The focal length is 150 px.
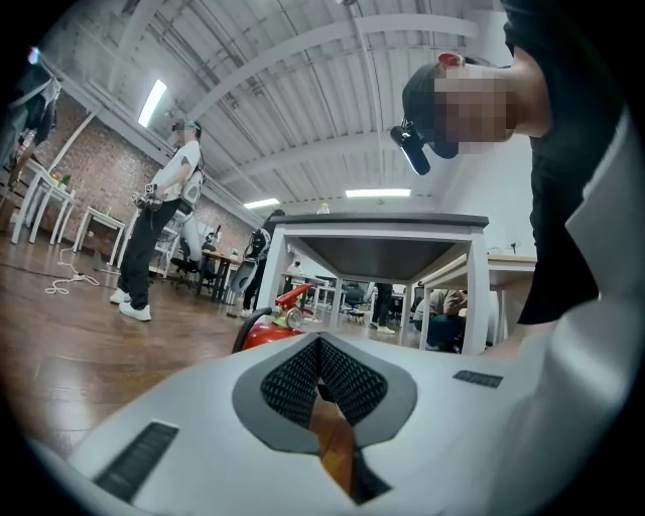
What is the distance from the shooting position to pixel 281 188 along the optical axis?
4094 mm

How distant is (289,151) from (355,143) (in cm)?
130.6

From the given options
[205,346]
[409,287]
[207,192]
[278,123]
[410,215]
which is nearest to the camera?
[410,215]

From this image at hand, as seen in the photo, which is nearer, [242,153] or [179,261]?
[179,261]

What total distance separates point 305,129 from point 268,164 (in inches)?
41.98

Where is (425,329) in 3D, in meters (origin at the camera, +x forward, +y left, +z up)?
(1.315, -1.111, -0.780)

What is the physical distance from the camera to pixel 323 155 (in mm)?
2442

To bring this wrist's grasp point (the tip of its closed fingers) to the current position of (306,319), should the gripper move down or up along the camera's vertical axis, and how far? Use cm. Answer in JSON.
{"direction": "down", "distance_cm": 110.6}

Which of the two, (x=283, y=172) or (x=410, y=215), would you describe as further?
(x=283, y=172)

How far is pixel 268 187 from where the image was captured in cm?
409.6

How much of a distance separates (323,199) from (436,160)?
299.5 centimetres

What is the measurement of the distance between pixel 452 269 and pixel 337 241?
2.798ft

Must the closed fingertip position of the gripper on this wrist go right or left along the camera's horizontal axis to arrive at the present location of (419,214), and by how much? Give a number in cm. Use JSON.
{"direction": "right", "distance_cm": 30.7}

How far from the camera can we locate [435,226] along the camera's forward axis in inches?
16.19

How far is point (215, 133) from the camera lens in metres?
2.270

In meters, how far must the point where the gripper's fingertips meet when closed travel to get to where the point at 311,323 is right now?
2.526

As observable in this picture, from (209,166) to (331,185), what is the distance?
11.334ft

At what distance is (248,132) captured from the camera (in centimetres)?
230.4

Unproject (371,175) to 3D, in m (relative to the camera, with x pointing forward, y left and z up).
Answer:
(3.050, -1.134, 1.769)

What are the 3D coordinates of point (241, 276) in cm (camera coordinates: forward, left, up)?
(181.0, 101.5, -27.6)

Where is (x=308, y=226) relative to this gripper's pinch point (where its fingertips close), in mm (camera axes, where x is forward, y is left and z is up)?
(475, 53, 167)

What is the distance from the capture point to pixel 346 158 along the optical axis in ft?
9.041

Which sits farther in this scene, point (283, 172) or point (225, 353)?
point (283, 172)

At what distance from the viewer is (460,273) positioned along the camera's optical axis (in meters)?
0.768

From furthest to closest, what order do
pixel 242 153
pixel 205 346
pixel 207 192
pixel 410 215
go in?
1. pixel 207 192
2. pixel 242 153
3. pixel 205 346
4. pixel 410 215

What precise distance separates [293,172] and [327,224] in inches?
136.15

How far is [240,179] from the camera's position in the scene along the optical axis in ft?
12.140
